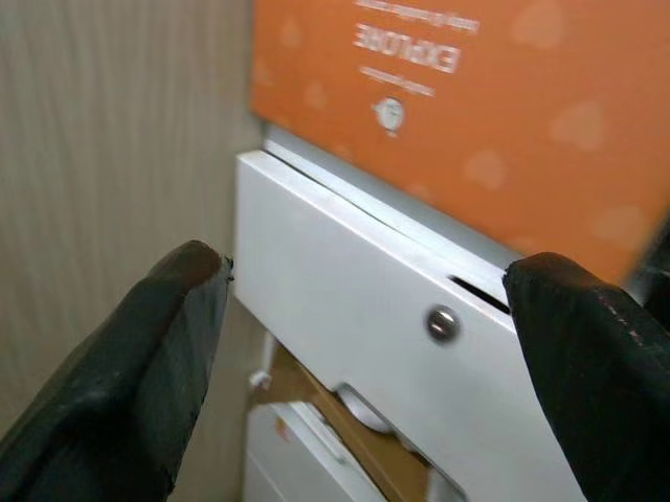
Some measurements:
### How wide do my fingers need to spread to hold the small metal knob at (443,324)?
19 millimetres.

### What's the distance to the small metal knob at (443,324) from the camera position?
228 millimetres.

